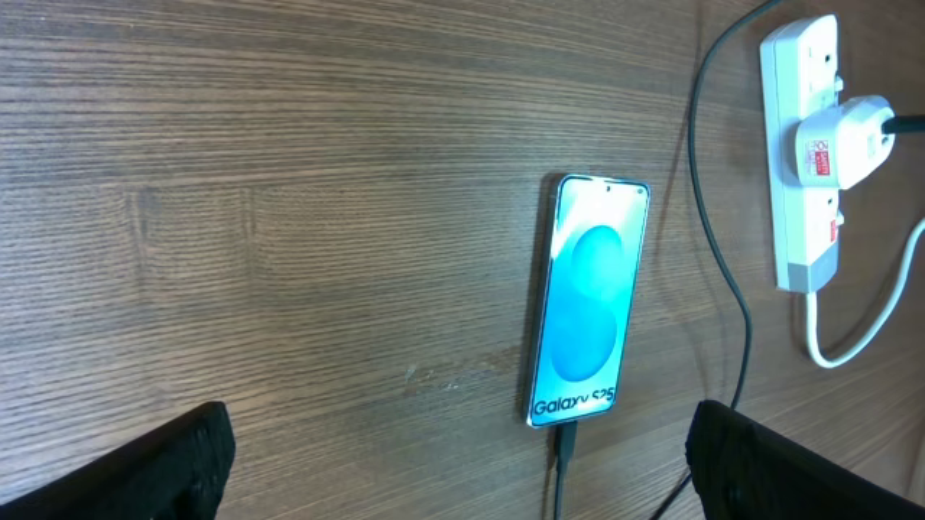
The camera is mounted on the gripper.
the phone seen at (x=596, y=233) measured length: 14 cm
